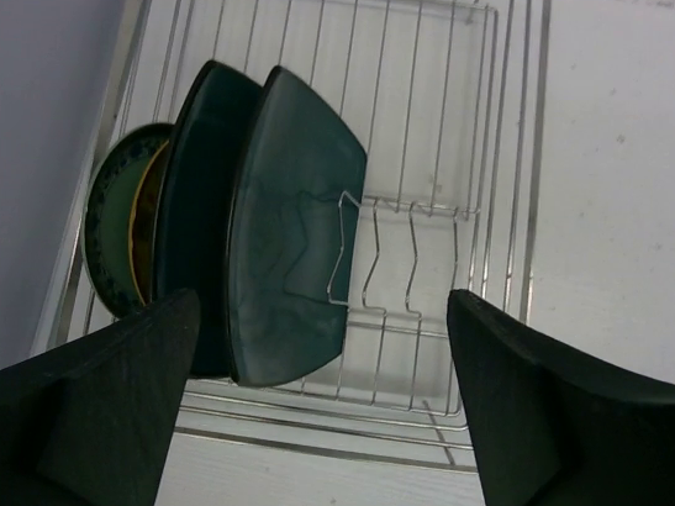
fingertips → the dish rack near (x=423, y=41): 38.1 cm
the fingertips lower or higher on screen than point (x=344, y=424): Higher
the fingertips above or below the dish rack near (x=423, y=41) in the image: Below
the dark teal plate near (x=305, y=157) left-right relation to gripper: Left
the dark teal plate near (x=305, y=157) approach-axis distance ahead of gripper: 14.8 cm
